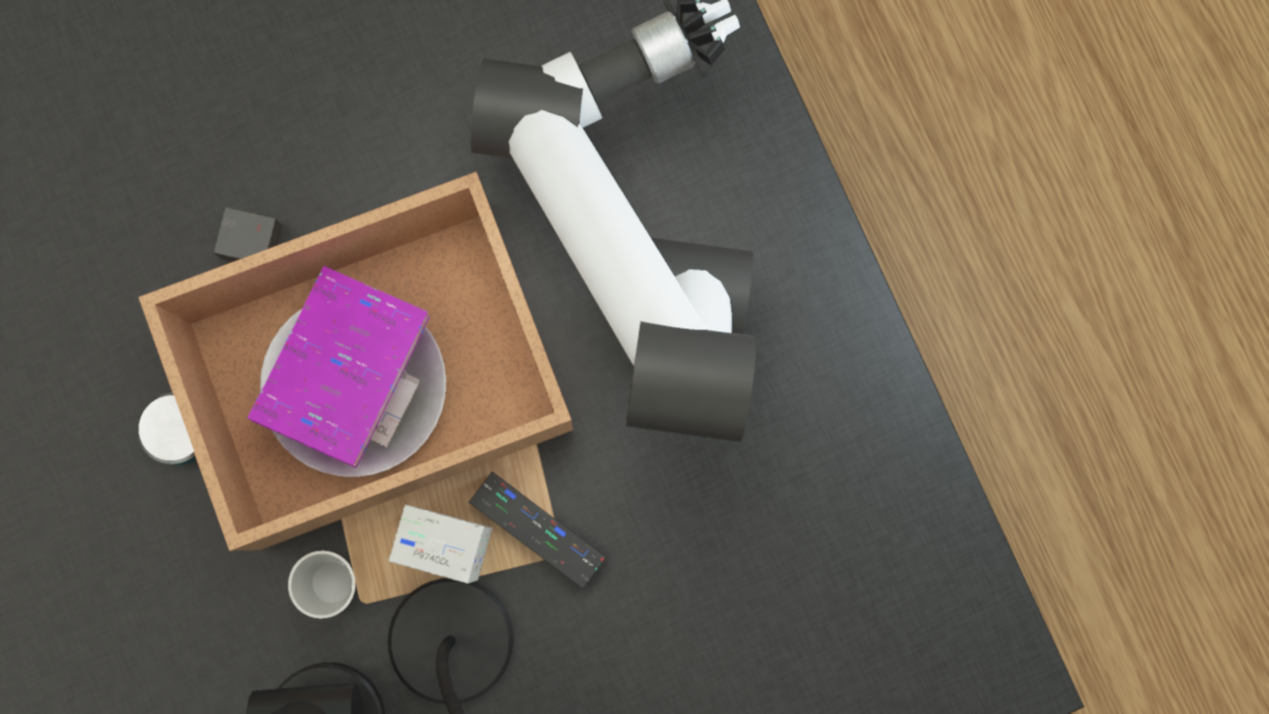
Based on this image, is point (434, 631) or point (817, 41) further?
point (817, 41)

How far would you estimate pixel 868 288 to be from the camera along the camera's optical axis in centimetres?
202.0

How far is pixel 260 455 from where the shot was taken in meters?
1.98

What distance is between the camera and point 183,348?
74.54 inches

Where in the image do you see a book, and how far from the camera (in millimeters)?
(339, 367), 1874 millimeters

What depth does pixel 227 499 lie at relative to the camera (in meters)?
1.82

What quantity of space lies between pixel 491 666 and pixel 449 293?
45.2cm

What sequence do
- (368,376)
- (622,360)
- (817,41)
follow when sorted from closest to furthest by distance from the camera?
(368,376) → (622,360) → (817,41)

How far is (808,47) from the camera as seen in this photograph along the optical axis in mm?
2989

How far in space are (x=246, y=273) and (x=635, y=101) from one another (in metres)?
0.53

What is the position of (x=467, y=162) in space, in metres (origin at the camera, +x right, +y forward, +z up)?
(-0.206, 2.025, 0.240)

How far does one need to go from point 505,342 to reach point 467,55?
0.36 metres

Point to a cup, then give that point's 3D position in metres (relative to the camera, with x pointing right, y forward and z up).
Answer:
[321,584], at (-0.373, 1.957, -0.271)

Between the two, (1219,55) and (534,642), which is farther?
(1219,55)

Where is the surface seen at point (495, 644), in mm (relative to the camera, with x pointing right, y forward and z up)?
(-165, 1940, -339)

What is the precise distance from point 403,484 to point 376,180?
1.369 feet

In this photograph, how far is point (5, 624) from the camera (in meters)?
1.95

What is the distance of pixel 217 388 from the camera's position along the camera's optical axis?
6.507ft

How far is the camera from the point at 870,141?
2973mm
